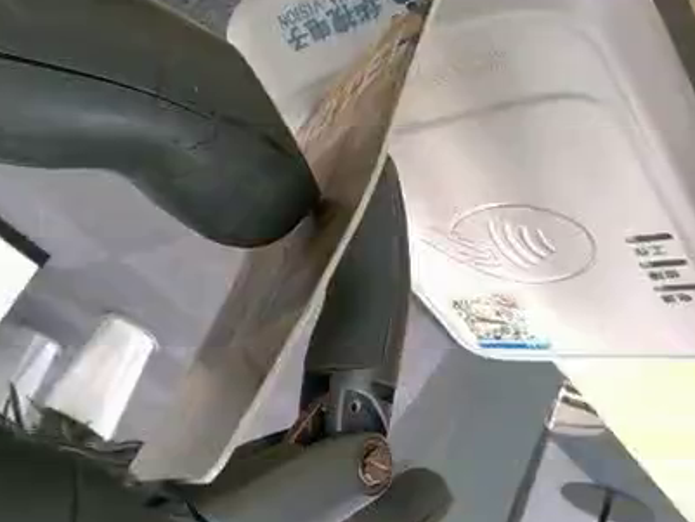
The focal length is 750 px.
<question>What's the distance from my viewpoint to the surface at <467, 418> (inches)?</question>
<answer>53.0 in</answer>
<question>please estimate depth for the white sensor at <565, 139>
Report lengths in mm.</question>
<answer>141 mm</answer>
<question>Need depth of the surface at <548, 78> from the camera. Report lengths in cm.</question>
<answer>13.2 cm</answer>
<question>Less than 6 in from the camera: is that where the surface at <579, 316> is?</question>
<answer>no</answer>
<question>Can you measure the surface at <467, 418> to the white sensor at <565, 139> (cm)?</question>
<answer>125.5 cm</answer>
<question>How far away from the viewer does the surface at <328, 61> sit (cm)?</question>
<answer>15.9 cm</answer>
